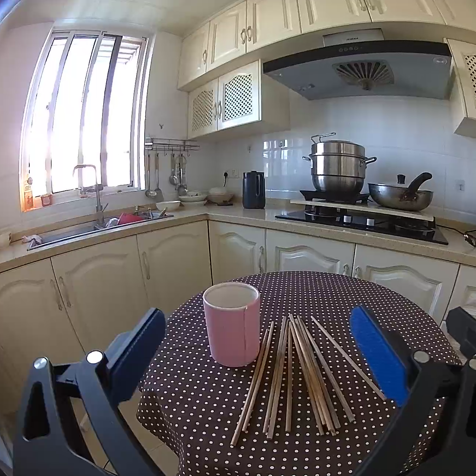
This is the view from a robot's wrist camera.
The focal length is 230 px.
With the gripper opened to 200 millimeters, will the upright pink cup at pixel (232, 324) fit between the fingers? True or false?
true
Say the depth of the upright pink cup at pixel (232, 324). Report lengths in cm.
29.2 centimeters
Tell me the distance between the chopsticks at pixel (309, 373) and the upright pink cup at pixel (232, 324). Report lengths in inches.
5.3 inches
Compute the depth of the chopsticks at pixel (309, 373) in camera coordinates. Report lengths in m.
0.283 meters
